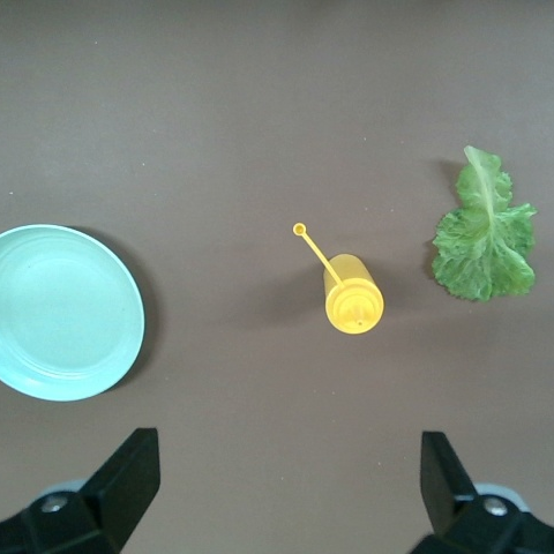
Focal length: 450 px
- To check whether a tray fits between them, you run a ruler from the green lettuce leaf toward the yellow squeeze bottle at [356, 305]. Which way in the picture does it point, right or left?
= left
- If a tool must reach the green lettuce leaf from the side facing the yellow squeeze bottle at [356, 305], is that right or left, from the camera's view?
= left
